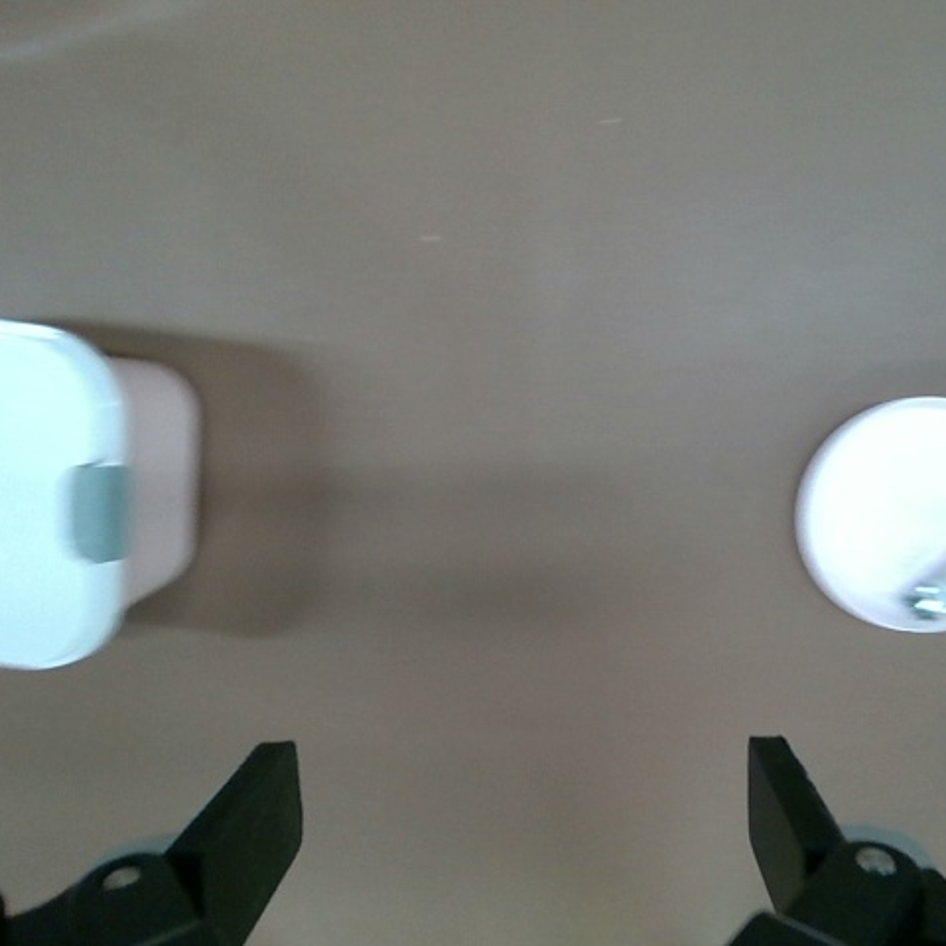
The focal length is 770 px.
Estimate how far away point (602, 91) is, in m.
0.59
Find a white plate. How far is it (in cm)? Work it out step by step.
Location: (921, 477)
Opposite edges: (927, 399), (927, 631)
Apparent size = 631 − 399 = 232 px
True size ≈ 18.1 cm
Distance from the camera = focal length × true size ÷ apparent size = 770 × 18.1 ÷ 232 = 60.1 cm
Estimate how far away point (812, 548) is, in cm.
60.5
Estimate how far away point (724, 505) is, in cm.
61.9
